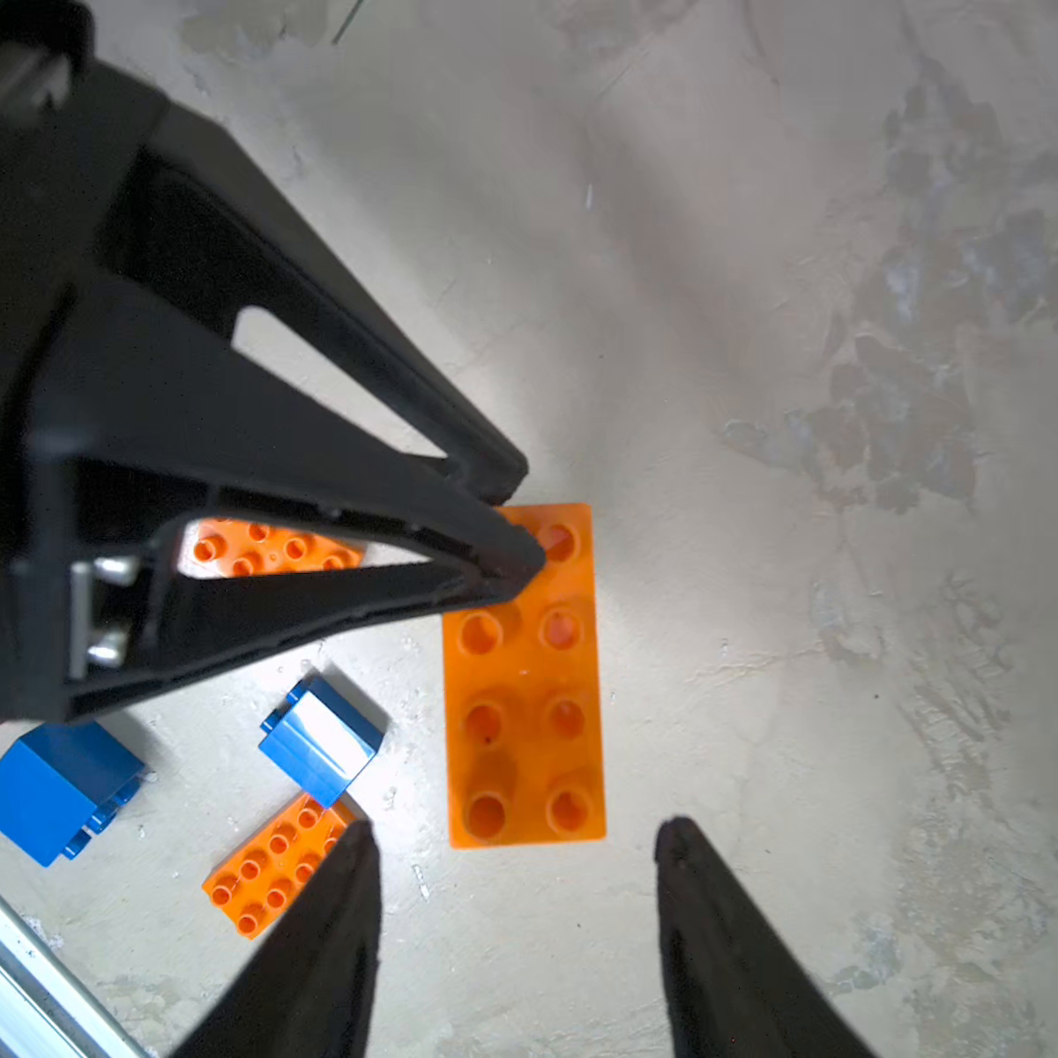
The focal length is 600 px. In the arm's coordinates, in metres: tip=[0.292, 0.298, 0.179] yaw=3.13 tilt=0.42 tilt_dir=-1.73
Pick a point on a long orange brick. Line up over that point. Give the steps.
Long orange brick: pixel (525, 678)
Going straight down, the gripper lands at: (513, 764)
Error right in the image ≈ 0.003 m
Error up in the image ≈ 0.017 m
Image right, in the arm's axes = (cos(yaw), sin(yaw)) = (cos(3.13), sin(3.13)) = (-1.000, 0.012)
Image up, in the arm's axes = (-sin(yaw), cos(yaw)) = (-0.012, -1.000)
Move = error right · image right + error up · image up = 0.003 · (-1.000, 0.012) + 0.017 · (-0.012, -1.000) = (-0.003, -0.017) m
Target = tip + move = (0.292, 0.298) + (-0.003, -0.017) = (0.289, 0.281) m
Length of the move = √((-0.003)² + (-0.017)²) = 0.017 m
Lined up before moving (within 0.02 m)? 0.017 < 0.02, so yes
